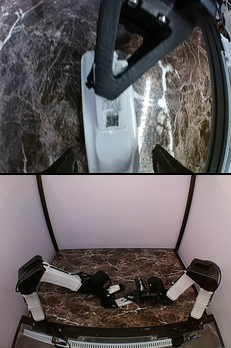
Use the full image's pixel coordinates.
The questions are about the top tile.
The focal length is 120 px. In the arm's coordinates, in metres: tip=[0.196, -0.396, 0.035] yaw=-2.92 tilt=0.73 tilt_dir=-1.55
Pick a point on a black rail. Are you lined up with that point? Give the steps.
Black rail: pixel (216, 108)
Spot straight below the gripper: (114, 151)
Error right in the picture ≈ 0.173 m
Error up in the picture ≈ 0.033 m
Picture right, in the arm's axes = (cos(yaw), sin(yaw)) = (cos(-2.92), sin(-2.92)) = (-0.976, -0.220)
Picture up, in the arm's axes = (-sin(yaw), cos(yaw)) = (0.220, -0.976)
Move = error right · picture right + error up · picture up = 0.173 · (-0.976, -0.220) + 0.033 · (0.220, -0.976) = (-0.162, -0.070) m
Goal = tip + move = (0.196, -0.396) + (-0.162, -0.070) = (0.034, -0.466) m
Distance to move = √((-0.162)² + (-0.070)²) = 0.176 m
Lined up (within 0.02 m)? 0.176 ≥ 0.02, so no
